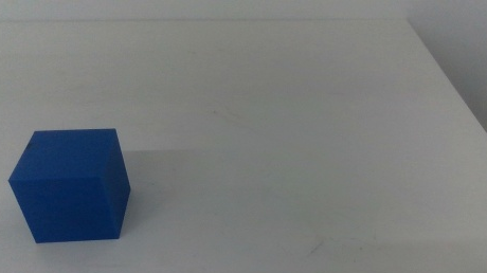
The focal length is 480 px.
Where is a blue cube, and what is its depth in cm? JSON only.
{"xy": [69, 184], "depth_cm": 27.4}
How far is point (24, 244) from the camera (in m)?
0.300
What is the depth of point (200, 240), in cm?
30.6
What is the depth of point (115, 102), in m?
0.438
